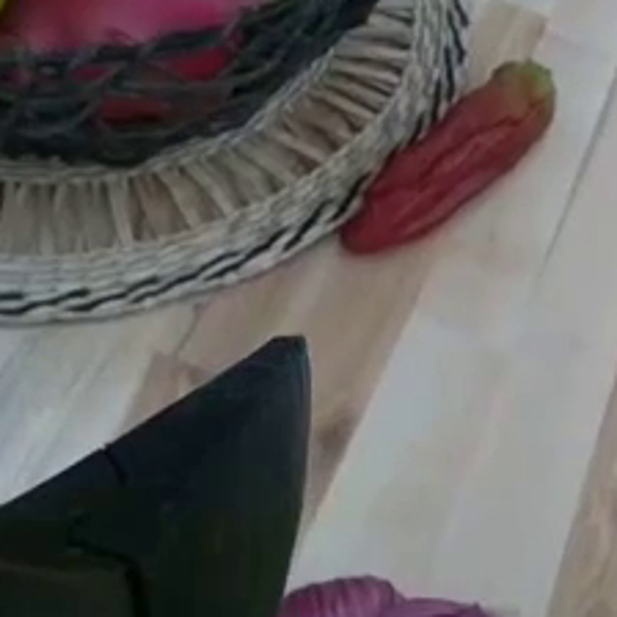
[request] 2.4 centimeters: is the orange-red pepper at [450, 166] wider than that? True or false?
[reply] true
[request] Depth of the orange-red pepper at [450, 166] from the viewer? Tell me briefly.
[reply] The range from the camera to the orange-red pepper at [450, 166] is 39.4 centimeters.
